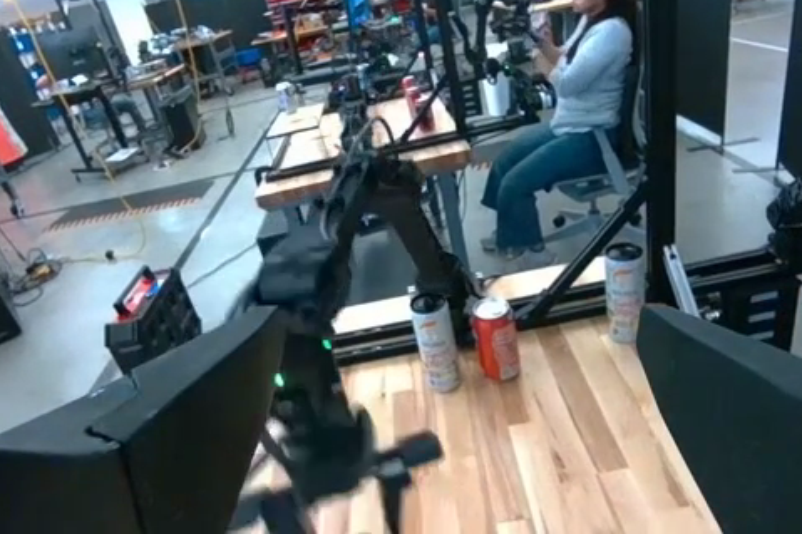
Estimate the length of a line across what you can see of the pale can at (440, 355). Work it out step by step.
Real size: about 16.2 cm
Edge pixels: (425, 293), (449, 391)
Size in pixels = sqrt((449 - 425)^2 + (391 - 293)^2) = 101 px
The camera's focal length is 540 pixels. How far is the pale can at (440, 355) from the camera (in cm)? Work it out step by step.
Depth = focal length * real size / size in pixels = 540 * 16.2 / 101 = 86.6 cm
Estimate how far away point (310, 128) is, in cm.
234.7
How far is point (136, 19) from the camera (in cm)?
519.8
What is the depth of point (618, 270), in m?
0.81
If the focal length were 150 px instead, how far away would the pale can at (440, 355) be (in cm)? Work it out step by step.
Depth = focal length * real size / size in pixels = 150 * 16.2 / 101 = 24.1 cm
